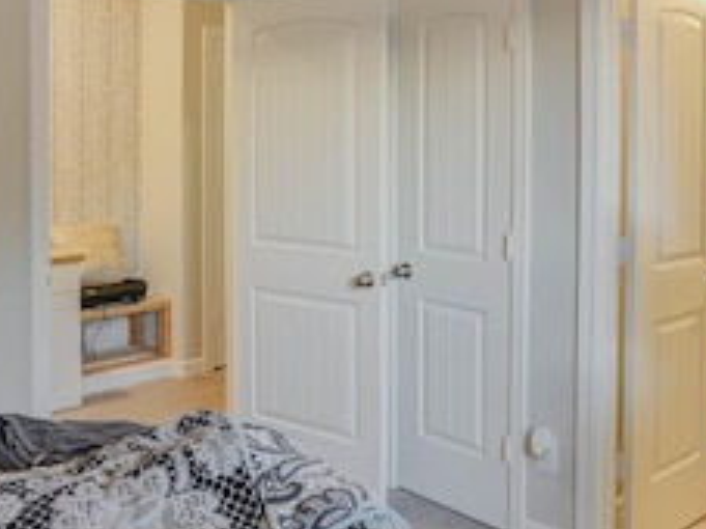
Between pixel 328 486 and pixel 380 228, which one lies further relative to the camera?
pixel 380 228

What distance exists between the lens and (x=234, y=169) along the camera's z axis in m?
3.68

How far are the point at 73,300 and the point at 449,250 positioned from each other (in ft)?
7.44

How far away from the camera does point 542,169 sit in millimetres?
2882

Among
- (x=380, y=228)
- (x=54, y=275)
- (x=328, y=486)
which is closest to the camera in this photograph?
(x=328, y=486)

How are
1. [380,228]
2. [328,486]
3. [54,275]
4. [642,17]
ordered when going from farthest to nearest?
[54,275], [380,228], [642,17], [328,486]

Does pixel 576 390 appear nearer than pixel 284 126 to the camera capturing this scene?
Yes

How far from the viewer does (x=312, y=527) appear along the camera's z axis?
1.26 metres

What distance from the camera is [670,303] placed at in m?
2.95

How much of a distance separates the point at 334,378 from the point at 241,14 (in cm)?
154

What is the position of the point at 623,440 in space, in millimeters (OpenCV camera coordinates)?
(926, 579, 2916)

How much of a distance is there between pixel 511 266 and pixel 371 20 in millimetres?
1040

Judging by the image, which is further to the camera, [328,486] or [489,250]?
[489,250]

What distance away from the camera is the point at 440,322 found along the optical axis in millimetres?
3291

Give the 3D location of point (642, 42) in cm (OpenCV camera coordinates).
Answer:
(98, -75, 271)

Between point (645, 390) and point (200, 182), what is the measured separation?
305 cm

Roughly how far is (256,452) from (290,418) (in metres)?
2.17

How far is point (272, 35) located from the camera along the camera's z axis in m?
3.46

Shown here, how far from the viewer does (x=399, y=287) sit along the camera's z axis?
3391 millimetres

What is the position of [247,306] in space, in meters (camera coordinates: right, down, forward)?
(-0.42, 0.15, 3.72)

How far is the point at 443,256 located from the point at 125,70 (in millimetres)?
2865

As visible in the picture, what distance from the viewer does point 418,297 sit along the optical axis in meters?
3.35

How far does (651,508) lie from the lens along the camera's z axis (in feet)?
9.84
